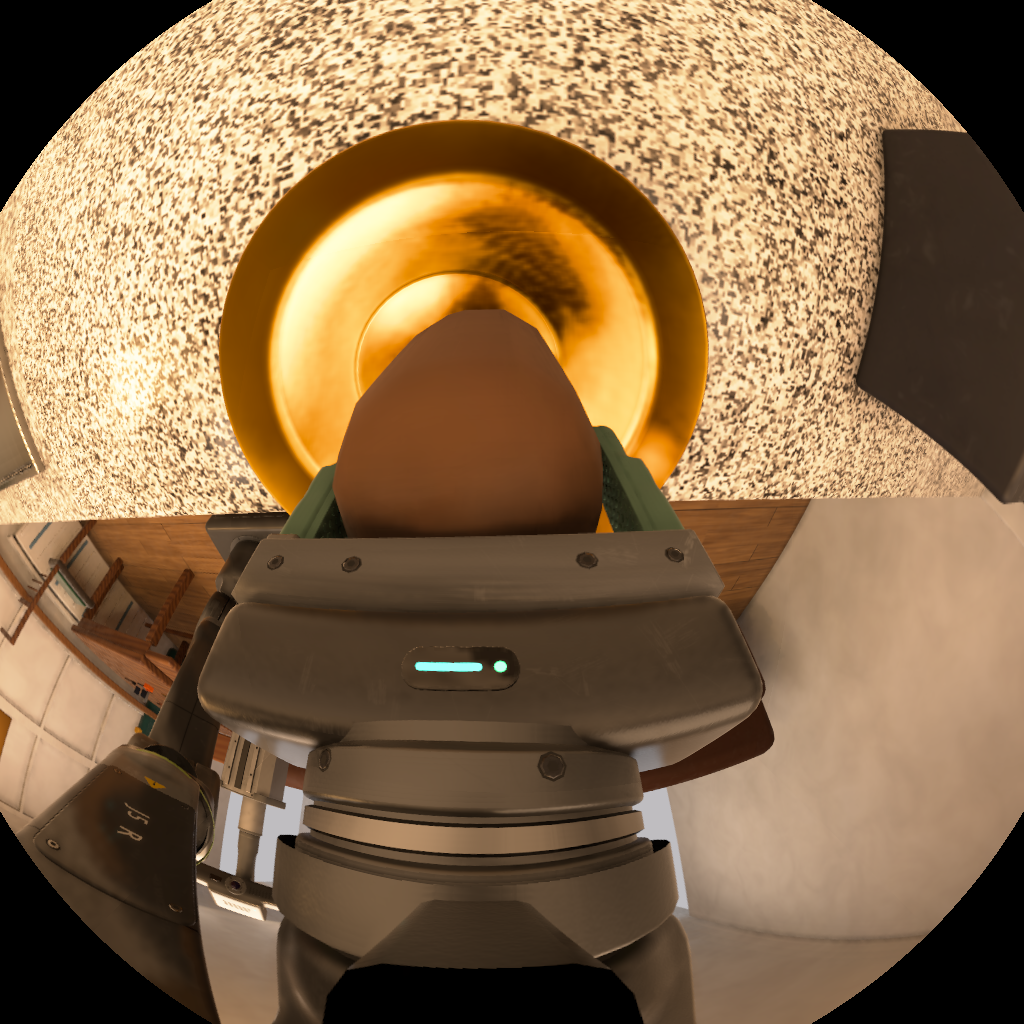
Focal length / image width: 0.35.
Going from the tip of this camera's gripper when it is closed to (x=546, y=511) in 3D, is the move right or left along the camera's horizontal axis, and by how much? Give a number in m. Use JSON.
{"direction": "right", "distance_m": 0.022}

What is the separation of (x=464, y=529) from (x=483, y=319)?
107mm

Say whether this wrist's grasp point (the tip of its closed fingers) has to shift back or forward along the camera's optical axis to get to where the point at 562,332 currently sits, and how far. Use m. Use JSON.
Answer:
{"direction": "forward", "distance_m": 0.063}

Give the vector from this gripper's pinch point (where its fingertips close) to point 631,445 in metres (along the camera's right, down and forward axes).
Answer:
(0.108, -0.022, 0.107)

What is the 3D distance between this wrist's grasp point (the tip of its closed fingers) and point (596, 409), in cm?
13.2

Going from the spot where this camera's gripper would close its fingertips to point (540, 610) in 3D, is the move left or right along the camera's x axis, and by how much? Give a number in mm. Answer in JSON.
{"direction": "right", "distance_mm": 19}

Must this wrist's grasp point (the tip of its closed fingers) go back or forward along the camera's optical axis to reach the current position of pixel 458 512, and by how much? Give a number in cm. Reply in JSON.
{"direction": "back", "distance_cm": 8.0}

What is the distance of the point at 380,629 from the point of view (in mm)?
58

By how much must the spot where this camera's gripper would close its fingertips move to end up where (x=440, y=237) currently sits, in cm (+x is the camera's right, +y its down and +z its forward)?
(-3.1, -14.2, 1.4)

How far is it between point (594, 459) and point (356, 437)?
0.065 m

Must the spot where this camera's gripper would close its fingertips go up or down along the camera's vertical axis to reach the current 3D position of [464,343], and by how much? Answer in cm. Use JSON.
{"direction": "up", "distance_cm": 2.3}

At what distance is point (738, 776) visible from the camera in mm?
1865

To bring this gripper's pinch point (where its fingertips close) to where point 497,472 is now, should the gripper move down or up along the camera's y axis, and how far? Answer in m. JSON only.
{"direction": "down", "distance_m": 0.022}

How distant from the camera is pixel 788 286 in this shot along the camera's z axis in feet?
0.638

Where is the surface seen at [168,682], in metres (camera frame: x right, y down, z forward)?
(-2.051, 1.018, 1.246)

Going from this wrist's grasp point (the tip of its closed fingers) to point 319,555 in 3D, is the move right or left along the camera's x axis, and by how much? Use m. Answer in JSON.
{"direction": "left", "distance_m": 0.030}

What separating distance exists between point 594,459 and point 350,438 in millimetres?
68

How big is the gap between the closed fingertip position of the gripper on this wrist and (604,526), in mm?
162

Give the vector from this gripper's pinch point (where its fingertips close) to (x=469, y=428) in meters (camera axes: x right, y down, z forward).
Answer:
(0.004, 0.011, -0.081)

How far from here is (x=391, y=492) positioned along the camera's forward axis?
8.1 centimetres
